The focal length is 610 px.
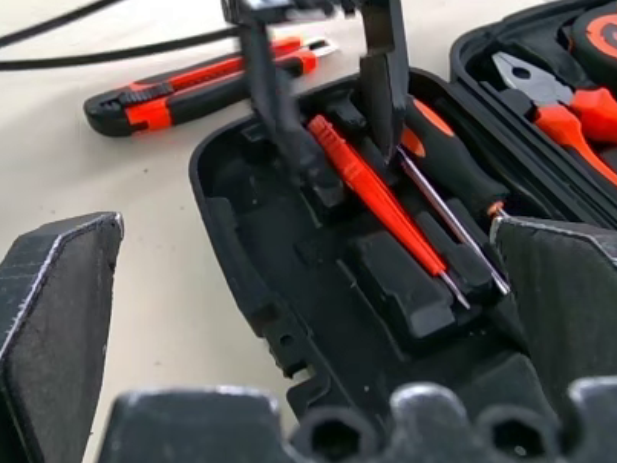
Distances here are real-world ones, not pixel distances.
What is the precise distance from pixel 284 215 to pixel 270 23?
3.50 inches

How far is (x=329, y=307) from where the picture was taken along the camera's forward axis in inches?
10.14

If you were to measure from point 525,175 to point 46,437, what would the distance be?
0.248 metres

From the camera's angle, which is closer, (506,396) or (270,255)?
(506,396)

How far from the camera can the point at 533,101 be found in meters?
0.305

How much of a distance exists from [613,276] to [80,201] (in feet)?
0.935

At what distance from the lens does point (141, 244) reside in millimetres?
291

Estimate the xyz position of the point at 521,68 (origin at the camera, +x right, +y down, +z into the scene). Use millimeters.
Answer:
(110, -85, 322)

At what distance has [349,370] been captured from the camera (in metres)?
0.239

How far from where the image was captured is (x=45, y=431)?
2.57 inches

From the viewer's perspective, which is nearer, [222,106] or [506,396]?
[506,396]

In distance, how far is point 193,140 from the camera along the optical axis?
13.25 inches

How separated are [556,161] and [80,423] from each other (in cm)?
24.7

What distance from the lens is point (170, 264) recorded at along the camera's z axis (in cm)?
28.3

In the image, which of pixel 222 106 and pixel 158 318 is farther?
pixel 222 106

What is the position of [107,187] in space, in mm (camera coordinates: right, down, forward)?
(-106, -23, 317)

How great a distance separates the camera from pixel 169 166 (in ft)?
1.065

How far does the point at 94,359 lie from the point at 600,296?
66 millimetres

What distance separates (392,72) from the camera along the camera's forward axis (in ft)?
0.895

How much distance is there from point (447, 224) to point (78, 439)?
0.704 feet

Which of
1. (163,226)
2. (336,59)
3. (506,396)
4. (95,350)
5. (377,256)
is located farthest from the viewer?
(336,59)

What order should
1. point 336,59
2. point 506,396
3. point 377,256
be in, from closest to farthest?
point 506,396 < point 377,256 < point 336,59

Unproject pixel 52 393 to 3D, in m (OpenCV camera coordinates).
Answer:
(-0.029, 0.018, 0.068)
